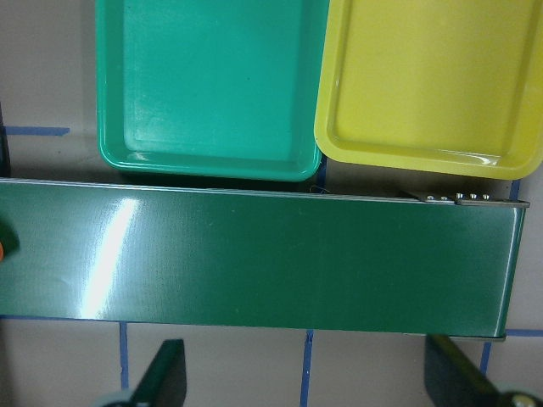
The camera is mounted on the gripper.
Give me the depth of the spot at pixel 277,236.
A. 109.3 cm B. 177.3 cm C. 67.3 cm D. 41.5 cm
D
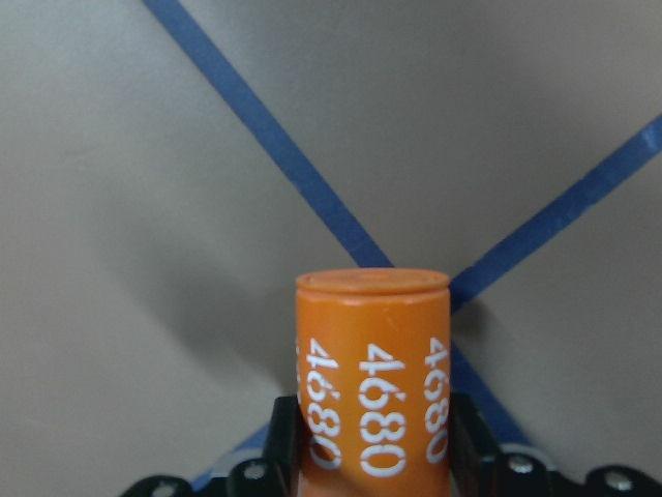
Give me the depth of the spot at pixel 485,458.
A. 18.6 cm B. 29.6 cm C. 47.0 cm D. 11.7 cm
D
